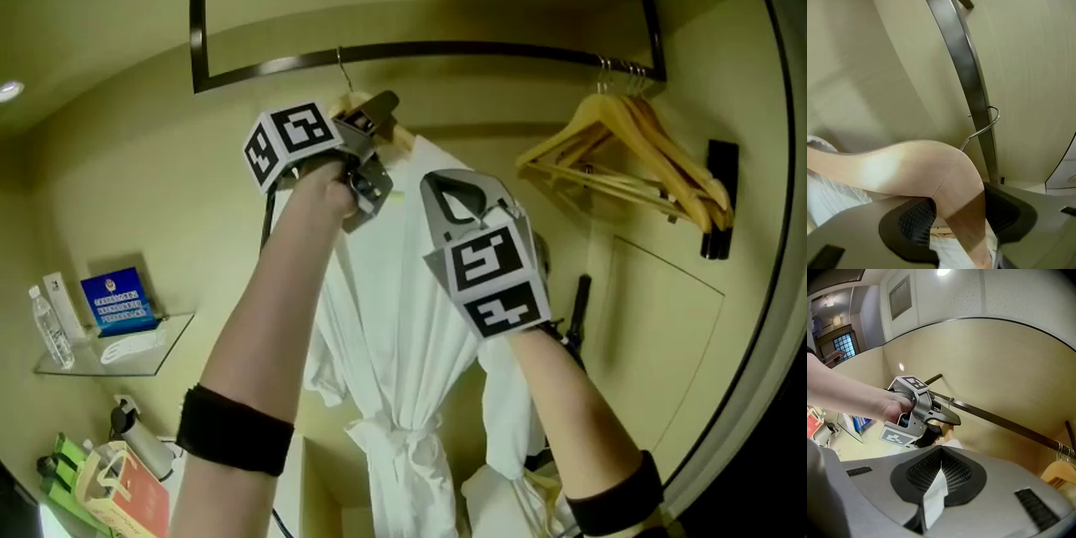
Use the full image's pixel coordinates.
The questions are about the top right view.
For pixel 926,96 versus pixel 874,91, the deeper object is pixel 926,96.
Measured from the camera, pixel 873,147 is 250 millimetres away.
The camera sees pixel 1001,60 at a depth of 173 millimetres.
From where the picture was taken, pixel 1039,138 is about 243 millimetres away.
Seen from the camera, pixel 943,82 lies at a depth of 284 millimetres.
Pixel 911,132 sits 351 millimetres from the camera.
A straight line from pixel 911,132 to pixel 1001,60 would be 346 millimetres long.
